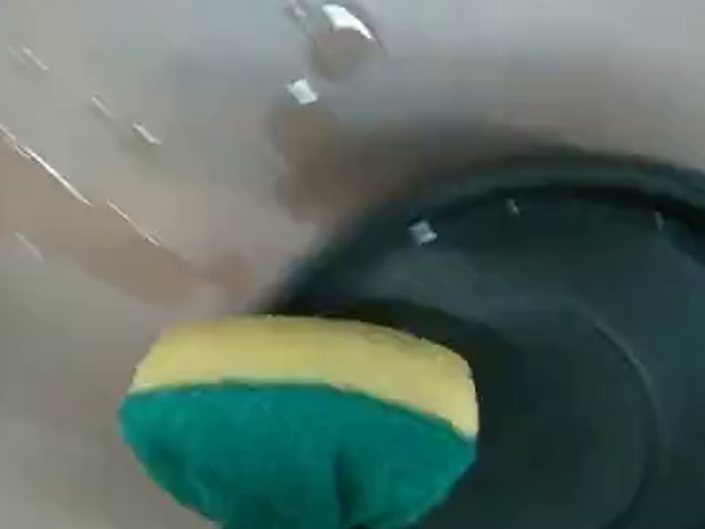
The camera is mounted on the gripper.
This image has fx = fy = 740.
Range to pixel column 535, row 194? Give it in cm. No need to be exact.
About 17 cm from the camera.

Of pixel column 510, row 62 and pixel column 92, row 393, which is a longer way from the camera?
Looks like pixel column 92, row 393.

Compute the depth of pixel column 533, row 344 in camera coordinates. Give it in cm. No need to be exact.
That's 19 cm.

